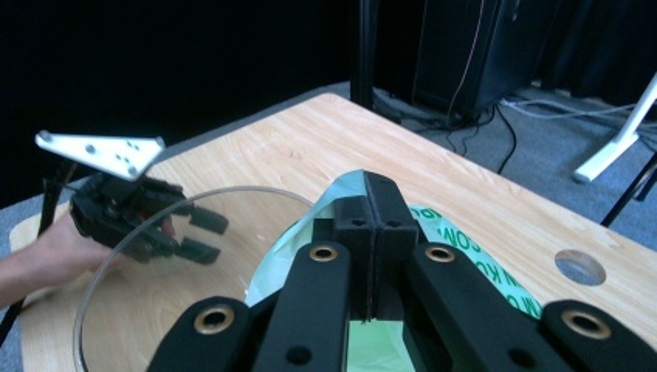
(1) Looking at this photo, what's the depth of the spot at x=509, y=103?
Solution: 6 feet.
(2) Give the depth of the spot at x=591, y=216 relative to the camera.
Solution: 4 feet.
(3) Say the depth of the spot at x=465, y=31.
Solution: 5 feet.
